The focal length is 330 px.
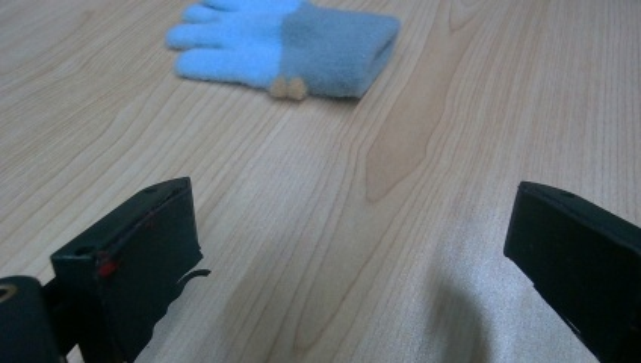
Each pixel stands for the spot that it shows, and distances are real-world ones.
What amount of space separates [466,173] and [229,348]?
0.356 ft

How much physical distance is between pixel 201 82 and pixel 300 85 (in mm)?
55

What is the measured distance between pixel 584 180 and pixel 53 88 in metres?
0.26

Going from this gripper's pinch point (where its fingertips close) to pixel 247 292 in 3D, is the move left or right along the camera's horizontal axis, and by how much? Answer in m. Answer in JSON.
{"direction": "left", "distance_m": 0.034}

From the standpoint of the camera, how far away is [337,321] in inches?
4.06

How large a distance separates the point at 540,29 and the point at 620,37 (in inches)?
1.60

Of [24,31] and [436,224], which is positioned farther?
[24,31]

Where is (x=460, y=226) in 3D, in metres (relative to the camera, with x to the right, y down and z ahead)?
(0.051, 0.016, 0.120)

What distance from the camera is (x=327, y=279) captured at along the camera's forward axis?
0.364 feet

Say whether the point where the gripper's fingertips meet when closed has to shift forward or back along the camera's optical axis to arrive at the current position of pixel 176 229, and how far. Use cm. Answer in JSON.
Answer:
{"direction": "back", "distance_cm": 3.5}

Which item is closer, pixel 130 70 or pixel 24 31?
pixel 130 70

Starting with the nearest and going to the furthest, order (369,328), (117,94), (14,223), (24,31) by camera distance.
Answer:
(369,328) → (14,223) → (117,94) → (24,31)

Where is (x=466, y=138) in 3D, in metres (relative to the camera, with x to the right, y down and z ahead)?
(0.064, -0.019, 0.144)

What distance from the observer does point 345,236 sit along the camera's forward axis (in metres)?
0.12

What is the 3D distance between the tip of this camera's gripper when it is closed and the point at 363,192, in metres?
0.02

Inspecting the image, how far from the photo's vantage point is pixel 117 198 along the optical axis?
0.13 m

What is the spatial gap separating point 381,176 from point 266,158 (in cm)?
4.9

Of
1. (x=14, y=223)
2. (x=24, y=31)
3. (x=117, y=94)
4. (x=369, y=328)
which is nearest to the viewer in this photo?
(x=369, y=328)

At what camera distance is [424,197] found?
0.13m

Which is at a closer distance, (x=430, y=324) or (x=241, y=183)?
(x=430, y=324)

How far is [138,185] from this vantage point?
136 millimetres

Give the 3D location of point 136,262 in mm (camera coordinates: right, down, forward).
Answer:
(-37, 16, 66)

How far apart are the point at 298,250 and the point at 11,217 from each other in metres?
0.12

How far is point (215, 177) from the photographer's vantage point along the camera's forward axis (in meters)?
0.14

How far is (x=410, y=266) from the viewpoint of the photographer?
0.11 metres

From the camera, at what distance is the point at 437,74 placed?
0.554ft

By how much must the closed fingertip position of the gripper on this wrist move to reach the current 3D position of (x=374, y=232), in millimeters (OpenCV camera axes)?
(10, 11, 7)
